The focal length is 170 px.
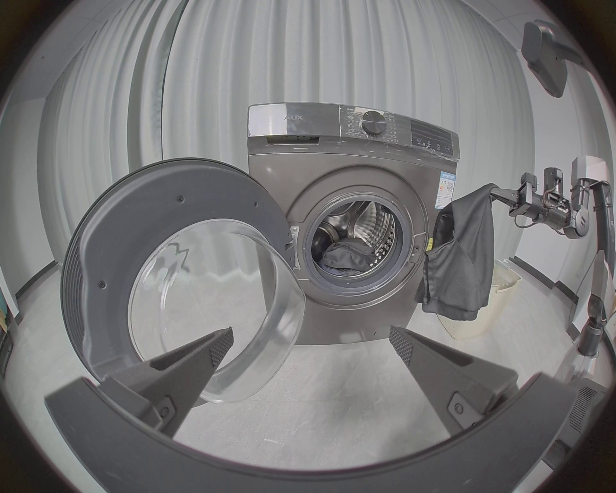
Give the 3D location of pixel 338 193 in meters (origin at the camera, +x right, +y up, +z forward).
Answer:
(0.078, 0.132, 0.409)

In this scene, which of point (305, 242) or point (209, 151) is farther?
point (209, 151)

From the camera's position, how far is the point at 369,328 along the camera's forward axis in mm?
611

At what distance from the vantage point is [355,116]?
31.9 cm

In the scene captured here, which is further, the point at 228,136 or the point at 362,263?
the point at 228,136

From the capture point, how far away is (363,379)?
508 millimetres

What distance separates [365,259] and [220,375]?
586mm

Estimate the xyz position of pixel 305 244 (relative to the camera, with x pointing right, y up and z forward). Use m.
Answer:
(-0.005, 0.004, 0.457)

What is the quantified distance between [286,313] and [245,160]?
2.729 ft

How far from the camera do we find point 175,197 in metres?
0.157

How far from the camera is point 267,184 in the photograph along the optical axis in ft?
1.262

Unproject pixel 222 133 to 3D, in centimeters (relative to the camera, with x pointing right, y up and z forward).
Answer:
(-46.1, 60.8, 73.9)

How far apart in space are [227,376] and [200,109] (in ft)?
3.826

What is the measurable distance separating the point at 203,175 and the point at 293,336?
316mm

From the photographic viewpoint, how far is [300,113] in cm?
31.5

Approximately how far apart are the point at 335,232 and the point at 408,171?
412mm

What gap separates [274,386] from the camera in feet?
1.602

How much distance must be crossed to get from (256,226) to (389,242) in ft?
1.512

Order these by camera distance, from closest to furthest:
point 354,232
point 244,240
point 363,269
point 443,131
1. point 244,240
2. point 443,131
3. point 363,269
4. point 354,232

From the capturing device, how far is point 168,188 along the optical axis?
0.482ft

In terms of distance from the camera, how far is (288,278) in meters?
0.317

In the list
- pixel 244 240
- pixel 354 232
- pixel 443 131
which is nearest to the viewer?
pixel 244 240

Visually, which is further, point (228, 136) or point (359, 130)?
point (228, 136)
